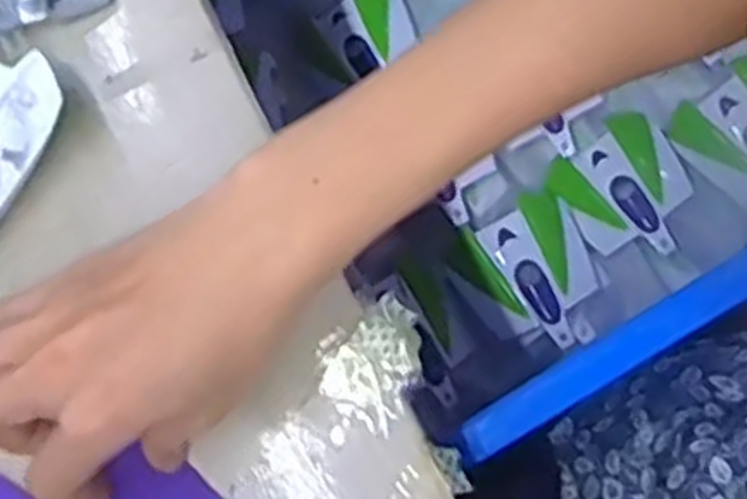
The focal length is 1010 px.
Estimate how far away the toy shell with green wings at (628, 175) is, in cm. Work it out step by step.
Edges: (546, 184), (692, 184)
Physical size: about 10.4 cm
Size in pixels = 692 - 546 = 146 px
Distance = focal length * physical size / size in pixels = 1010 * 10.4 / 146 = 71.9 cm
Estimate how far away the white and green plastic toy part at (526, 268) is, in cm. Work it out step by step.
Edges: (521, 198), (590, 339)
Physical size: about 11.0 cm
Size in pixels = sqrt((590 - 521)^2 + (339 - 198)^2) = 157 px
Distance = focal length * physical size / size in pixels = 1010 * 11.0 / 157 = 70.8 cm
